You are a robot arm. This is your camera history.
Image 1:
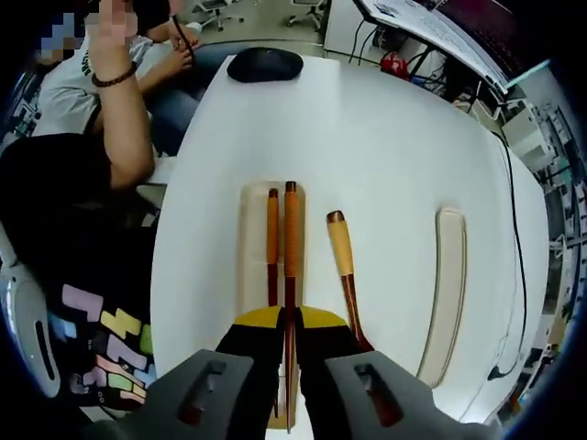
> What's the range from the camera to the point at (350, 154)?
18.1 cm
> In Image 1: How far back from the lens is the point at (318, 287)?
15.6 cm
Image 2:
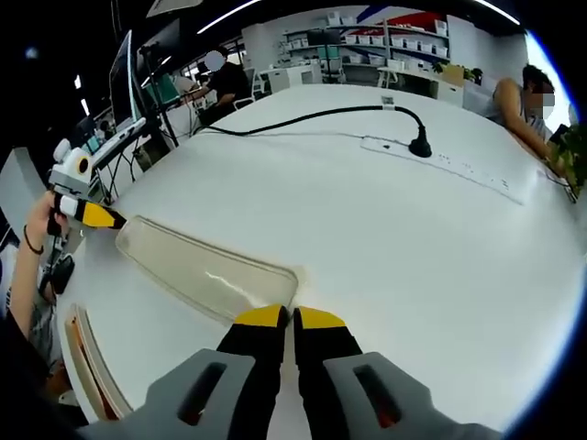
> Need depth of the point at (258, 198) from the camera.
21.0 cm
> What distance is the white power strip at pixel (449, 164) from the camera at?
20.2 cm
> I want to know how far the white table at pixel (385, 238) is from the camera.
14.7 cm
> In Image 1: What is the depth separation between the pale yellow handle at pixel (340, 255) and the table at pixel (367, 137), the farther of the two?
3.0 cm
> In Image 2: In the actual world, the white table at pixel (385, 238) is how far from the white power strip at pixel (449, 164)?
19.0 cm
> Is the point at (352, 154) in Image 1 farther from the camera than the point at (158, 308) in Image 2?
yep
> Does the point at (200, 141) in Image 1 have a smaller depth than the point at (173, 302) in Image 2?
nope
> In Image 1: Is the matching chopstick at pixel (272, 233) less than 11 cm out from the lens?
nope
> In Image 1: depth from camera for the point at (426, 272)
16.0 cm
